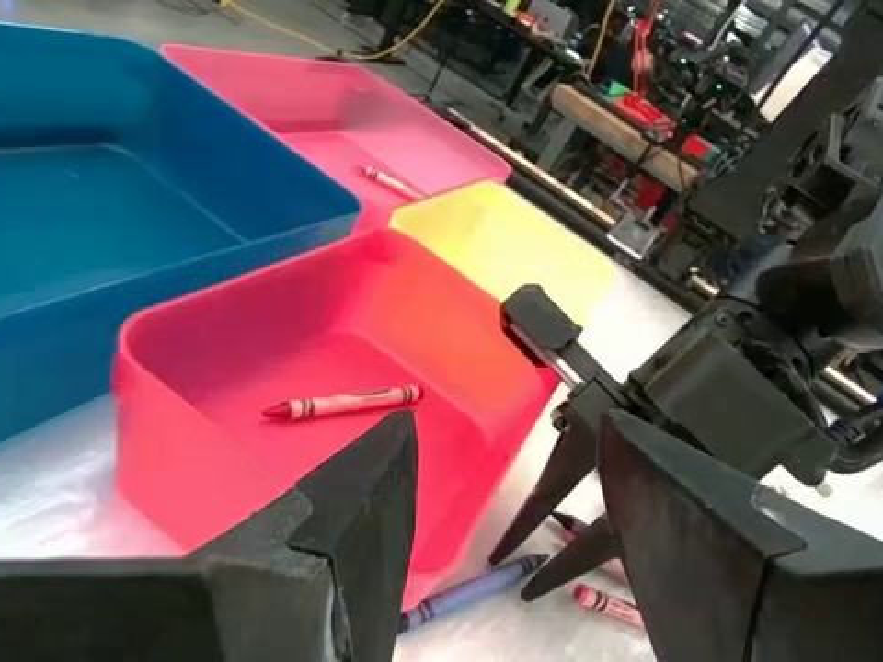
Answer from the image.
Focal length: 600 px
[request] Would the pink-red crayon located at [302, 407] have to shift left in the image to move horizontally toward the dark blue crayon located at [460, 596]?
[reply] no
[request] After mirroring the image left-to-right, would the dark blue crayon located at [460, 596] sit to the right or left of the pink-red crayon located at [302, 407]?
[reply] left
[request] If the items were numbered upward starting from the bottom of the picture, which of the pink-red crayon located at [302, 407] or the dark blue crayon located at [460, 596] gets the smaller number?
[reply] the dark blue crayon
